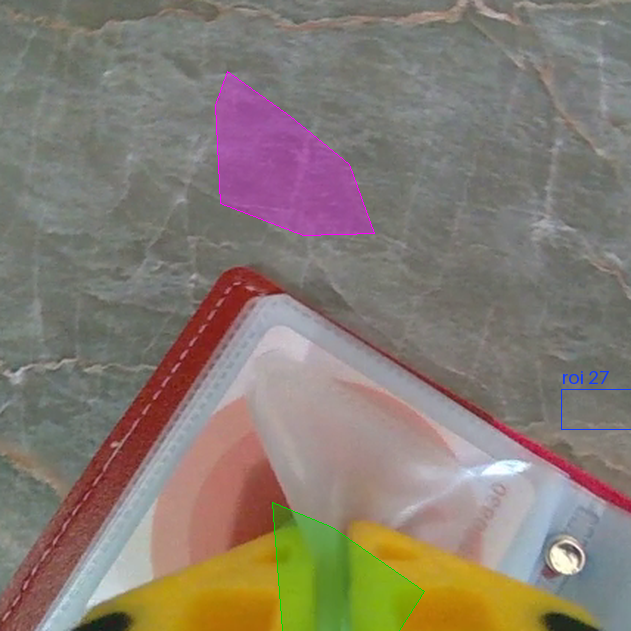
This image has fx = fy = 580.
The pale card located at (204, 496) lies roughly 2.8 cm from the fingertips.
